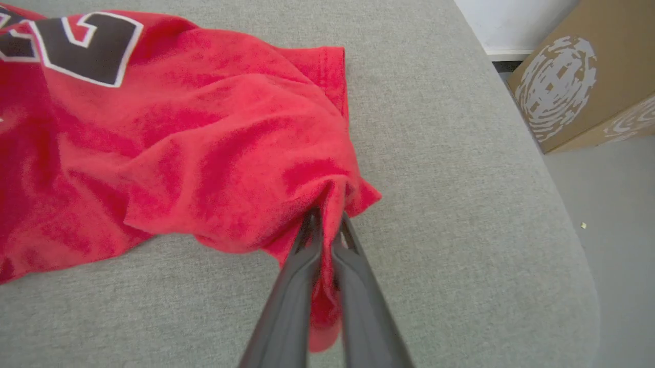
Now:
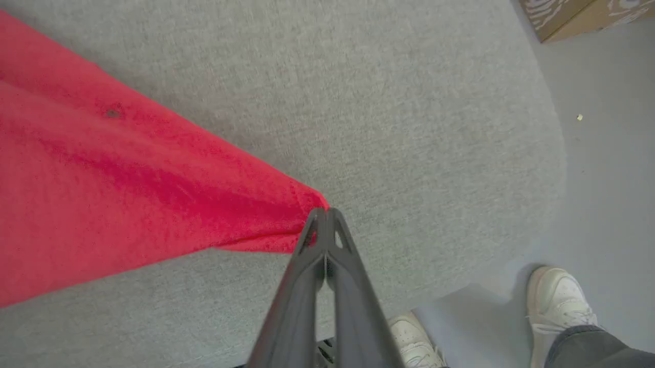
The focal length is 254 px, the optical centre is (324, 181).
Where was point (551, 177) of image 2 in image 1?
[592, 338]
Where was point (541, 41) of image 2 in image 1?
[544, 152]
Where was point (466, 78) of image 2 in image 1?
[518, 244]
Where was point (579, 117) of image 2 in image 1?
[583, 225]
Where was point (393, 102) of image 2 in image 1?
[457, 267]
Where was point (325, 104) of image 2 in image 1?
[398, 266]
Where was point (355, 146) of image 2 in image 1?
[424, 310]
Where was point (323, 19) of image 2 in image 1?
[398, 186]
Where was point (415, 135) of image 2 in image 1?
[476, 300]
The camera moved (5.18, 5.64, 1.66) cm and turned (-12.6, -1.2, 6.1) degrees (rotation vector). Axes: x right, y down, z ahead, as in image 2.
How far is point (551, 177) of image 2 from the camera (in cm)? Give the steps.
Match in image 1: (592, 338)
Lens distortion: too large to triangulate
Depth ≈ 16.7 cm
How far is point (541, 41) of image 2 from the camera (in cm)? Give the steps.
Match in image 1: (544, 152)
Lens distortion: too large to triangulate
Depth ≈ 55.1 cm
